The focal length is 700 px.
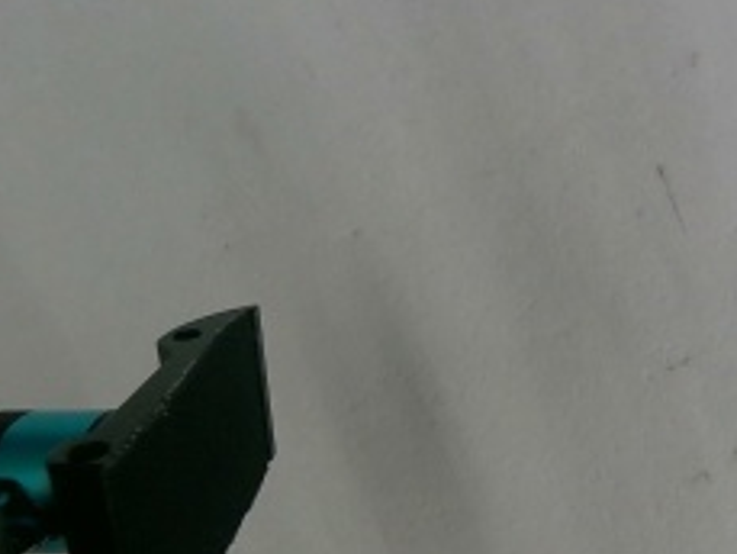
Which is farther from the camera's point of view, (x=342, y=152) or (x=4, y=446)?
(x=342, y=152)

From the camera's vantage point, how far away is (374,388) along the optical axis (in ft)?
0.513

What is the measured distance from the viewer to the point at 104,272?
15.8 centimetres

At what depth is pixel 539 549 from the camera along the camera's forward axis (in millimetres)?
155

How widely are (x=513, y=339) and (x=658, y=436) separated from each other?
4.1 centimetres

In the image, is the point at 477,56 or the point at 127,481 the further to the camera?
the point at 477,56

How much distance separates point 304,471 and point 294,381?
0.066ft

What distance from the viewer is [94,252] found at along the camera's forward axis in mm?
158

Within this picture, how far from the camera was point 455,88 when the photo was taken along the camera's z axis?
0.511ft

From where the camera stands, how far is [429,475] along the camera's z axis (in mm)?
156

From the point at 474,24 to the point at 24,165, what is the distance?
3.96 inches

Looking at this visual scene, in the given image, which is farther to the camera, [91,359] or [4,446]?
[91,359]

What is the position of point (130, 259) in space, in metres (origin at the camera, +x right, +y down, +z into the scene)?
(-0.050, -0.004, 0.158)

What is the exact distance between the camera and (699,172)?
0.154 meters

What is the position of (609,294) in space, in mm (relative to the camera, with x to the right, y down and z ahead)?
(56, 4, 154)

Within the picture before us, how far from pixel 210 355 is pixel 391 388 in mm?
74

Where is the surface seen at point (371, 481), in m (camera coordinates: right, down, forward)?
(0.001, 0.046, 0.156)

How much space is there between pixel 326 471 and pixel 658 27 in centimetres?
12.6

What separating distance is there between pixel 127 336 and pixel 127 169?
0.117 ft

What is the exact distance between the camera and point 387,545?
6.14 inches

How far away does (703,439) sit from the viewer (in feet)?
0.503
